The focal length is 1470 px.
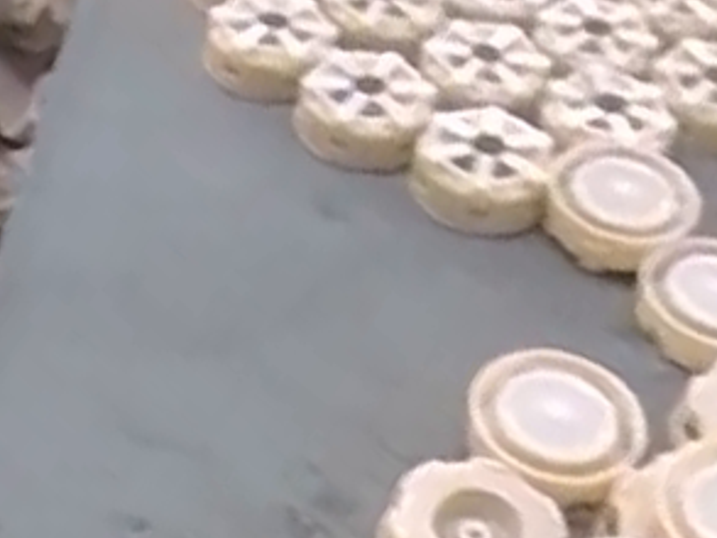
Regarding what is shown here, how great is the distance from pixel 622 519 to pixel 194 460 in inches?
5.99

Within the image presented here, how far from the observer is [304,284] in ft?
1.990

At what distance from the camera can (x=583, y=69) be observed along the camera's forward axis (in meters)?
0.696

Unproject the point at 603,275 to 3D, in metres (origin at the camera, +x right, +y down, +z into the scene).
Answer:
(0.102, 0.003, 0.622)

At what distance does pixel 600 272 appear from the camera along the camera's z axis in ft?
2.041

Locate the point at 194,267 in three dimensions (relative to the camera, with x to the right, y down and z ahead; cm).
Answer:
(-6.8, 0.0, 60.7)

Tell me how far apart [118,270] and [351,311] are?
0.097 metres

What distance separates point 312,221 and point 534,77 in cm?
12.9

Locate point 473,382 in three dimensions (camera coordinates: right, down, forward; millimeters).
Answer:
(43, 42, 550)

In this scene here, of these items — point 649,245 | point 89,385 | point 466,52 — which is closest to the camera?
point 89,385

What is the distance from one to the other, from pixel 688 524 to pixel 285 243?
219mm

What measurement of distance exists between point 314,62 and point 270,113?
1.25 inches

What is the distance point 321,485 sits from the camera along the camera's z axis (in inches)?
20.78

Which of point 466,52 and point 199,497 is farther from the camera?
point 466,52

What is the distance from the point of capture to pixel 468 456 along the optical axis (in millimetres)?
531

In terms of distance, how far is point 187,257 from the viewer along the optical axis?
61.1 centimetres

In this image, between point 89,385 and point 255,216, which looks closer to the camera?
point 89,385

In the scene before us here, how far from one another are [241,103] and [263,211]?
0.073 m

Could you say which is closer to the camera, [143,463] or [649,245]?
[143,463]

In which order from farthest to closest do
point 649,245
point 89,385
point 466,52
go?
1. point 466,52
2. point 649,245
3. point 89,385

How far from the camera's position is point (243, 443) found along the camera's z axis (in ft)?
1.755

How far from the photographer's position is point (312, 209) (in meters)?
0.645

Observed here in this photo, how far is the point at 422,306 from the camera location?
1.995 feet
